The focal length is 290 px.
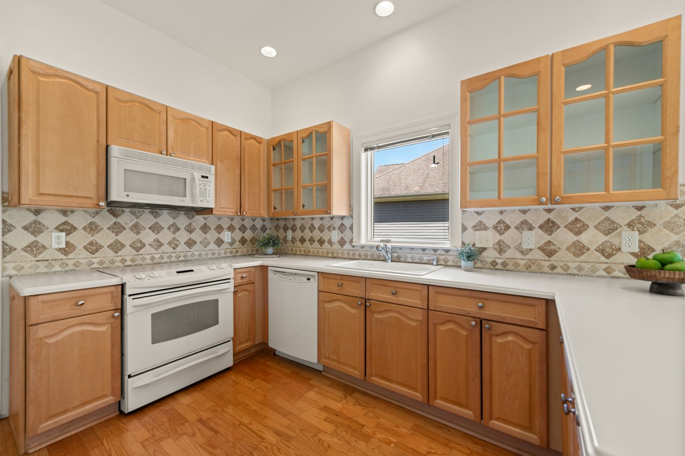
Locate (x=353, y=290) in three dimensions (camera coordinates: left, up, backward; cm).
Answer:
(-8, -48, -219)

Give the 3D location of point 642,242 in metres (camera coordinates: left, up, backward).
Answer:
(-1.76, -0.09, -1.67)

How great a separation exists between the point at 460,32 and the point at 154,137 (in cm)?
260

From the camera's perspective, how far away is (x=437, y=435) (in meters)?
1.74

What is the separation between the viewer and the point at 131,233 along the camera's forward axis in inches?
97.3

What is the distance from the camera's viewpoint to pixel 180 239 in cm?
282

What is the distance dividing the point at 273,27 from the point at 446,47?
59.6 inches

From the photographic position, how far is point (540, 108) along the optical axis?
1710 millimetres

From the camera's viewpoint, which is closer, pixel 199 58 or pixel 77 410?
pixel 77 410

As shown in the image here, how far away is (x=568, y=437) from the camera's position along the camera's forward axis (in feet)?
3.60

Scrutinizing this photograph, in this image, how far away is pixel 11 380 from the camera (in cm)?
176

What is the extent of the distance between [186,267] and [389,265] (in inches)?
66.4

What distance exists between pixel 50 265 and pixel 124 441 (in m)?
1.32

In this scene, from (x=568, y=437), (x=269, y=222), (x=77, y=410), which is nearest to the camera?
(x=568, y=437)

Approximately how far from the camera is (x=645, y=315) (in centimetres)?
102

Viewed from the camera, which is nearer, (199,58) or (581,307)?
(581,307)

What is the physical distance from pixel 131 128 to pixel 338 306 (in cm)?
210

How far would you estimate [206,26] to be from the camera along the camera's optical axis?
2553 millimetres

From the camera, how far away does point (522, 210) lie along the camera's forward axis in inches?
78.9

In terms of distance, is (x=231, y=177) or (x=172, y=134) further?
(x=231, y=177)

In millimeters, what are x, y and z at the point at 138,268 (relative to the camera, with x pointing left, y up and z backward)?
(1654, -330, -2326)

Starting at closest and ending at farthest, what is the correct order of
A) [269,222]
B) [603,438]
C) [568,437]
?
[603,438] → [568,437] → [269,222]

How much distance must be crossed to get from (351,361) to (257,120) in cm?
294
